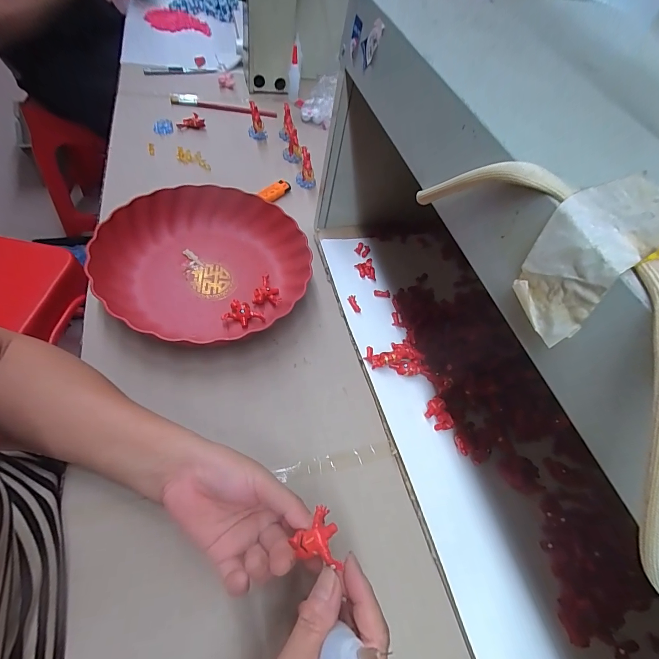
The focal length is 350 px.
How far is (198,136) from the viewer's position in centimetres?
68.4

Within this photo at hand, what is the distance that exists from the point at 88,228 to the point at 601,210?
1.744 m

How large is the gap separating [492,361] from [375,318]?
5.76 inches

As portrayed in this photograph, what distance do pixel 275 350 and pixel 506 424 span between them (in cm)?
27.1

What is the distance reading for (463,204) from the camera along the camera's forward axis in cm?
21.7

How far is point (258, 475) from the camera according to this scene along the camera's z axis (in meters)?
0.264

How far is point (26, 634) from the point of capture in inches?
8.51

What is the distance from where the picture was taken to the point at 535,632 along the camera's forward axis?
0.965 feet

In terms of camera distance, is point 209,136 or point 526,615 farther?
point 209,136

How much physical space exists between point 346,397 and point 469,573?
20.0 centimetres

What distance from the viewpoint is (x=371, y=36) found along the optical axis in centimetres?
30.3

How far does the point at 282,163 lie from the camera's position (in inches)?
26.46

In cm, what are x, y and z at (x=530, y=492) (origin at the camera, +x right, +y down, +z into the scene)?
(20.0, 16.3, 34.7)

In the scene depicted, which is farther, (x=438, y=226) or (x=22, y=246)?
(x=22, y=246)

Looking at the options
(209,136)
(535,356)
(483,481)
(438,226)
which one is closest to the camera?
(535,356)

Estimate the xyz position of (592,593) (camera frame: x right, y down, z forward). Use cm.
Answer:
(23.1, 23.2, 30.6)

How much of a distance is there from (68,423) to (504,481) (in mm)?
404

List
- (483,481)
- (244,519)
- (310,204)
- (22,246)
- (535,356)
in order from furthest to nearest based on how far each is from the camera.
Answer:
(22,246)
(310,204)
(483,481)
(244,519)
(535,356)

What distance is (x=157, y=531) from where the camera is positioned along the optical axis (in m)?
0.293

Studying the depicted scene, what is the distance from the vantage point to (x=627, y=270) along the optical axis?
0.460 ft

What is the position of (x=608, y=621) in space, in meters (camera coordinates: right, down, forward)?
(0.238, 0.249, 0.297)

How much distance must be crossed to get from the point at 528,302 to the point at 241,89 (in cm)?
88.5

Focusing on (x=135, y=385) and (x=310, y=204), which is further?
(x=310, y=204)
